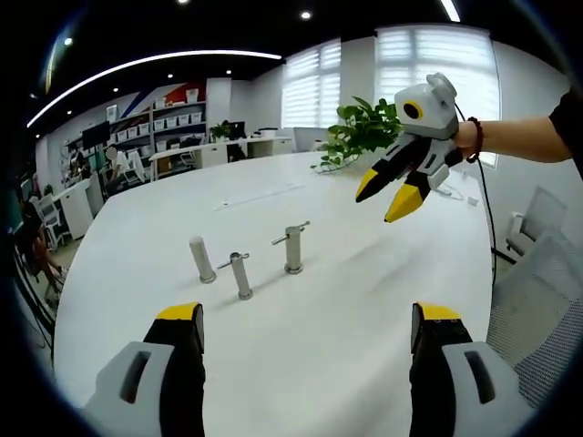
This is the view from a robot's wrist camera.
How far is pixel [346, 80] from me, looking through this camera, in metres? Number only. 2.440
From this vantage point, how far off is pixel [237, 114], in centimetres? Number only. 465.2
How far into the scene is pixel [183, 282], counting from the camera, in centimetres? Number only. 22.9
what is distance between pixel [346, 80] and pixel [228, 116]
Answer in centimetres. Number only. 348.0
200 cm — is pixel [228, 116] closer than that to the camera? no
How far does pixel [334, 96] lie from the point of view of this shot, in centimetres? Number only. 281.6
